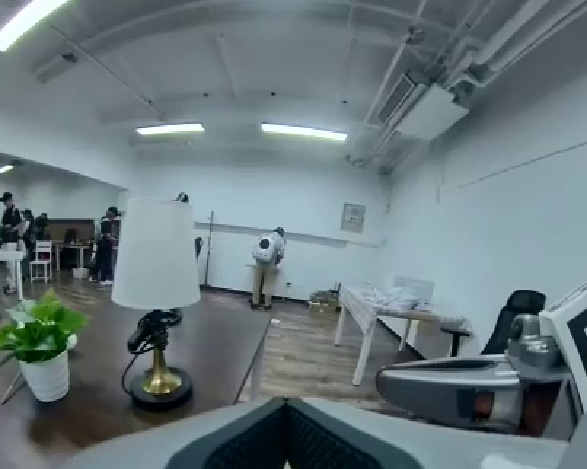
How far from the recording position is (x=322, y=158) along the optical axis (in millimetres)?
4381

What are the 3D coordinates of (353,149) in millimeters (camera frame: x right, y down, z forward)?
(1073, -1573, 4000)

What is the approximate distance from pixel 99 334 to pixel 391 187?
4.744m

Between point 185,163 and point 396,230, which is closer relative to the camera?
point 396,230

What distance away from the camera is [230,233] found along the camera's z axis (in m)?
4.241

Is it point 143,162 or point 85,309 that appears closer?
point 85,309

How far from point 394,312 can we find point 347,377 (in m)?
0.736

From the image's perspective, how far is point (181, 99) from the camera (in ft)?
10.341

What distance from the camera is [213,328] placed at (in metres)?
0.717

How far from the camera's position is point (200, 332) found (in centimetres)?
65.9

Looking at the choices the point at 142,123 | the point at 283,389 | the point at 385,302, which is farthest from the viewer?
the point at 142,123

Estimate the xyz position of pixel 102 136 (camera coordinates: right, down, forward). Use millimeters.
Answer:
(-3393, -2022, 3253)

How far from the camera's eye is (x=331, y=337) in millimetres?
2658

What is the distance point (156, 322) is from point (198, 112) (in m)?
4.078

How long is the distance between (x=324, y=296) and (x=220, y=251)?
87.62 inches

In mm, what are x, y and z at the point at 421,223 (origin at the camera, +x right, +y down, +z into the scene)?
(1793, -216, 2929)

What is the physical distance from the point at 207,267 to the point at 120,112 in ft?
10.722

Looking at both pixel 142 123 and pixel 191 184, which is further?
pixel 191 184

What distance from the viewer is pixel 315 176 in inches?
171.24

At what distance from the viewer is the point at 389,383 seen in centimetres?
13.6

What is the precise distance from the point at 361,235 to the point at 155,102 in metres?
4.327

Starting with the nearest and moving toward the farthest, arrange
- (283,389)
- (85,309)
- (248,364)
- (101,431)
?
(101,431), (248,364), (85,309), (283,389)

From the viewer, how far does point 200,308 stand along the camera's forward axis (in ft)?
3.090
